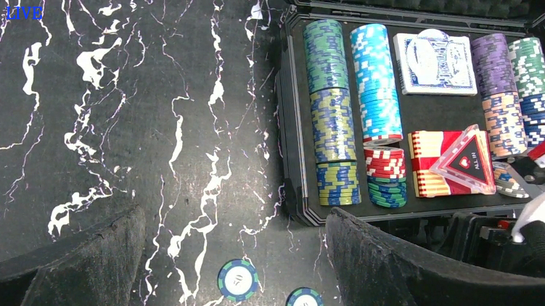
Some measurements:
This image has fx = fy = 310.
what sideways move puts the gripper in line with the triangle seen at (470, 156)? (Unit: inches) 9.0 inches right
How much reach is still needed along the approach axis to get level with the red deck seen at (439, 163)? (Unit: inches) 4.8 inches
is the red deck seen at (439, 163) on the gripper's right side yep
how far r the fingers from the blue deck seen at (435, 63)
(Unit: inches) 11.8 inches
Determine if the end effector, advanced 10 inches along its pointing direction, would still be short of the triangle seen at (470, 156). nope
